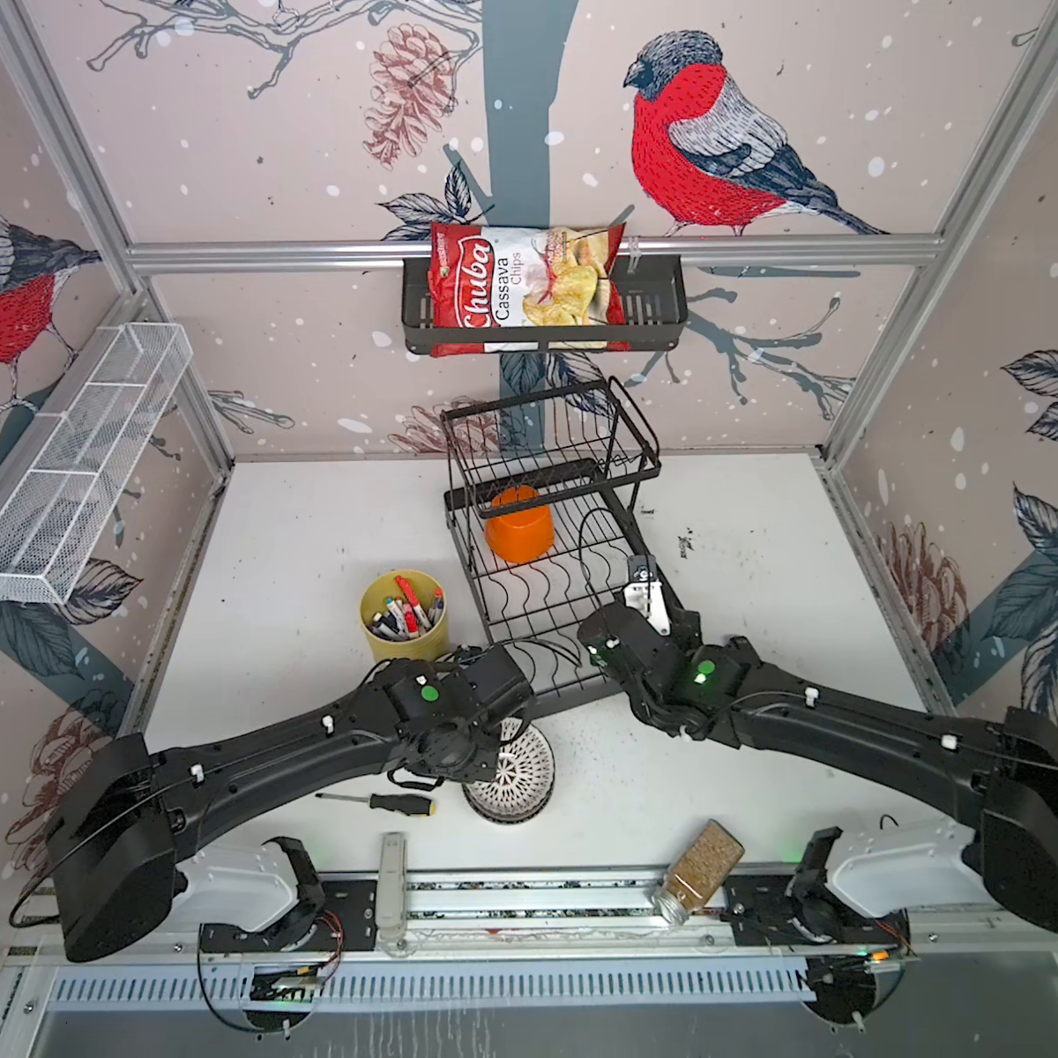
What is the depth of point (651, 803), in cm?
83.1
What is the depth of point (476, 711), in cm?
59.8
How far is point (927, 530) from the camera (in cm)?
101.5
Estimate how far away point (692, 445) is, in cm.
127.9
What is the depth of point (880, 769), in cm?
48.3
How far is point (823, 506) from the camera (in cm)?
116.5
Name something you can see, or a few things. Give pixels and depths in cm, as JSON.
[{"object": "yellow black handled screwdriver", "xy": [410, 804], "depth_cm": 81.6}]
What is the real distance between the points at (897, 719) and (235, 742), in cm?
50.1
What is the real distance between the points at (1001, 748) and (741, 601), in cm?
58.0
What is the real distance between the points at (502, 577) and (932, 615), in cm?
67.9
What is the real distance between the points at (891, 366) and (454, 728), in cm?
99.1
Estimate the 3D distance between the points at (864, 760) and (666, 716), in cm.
16.0
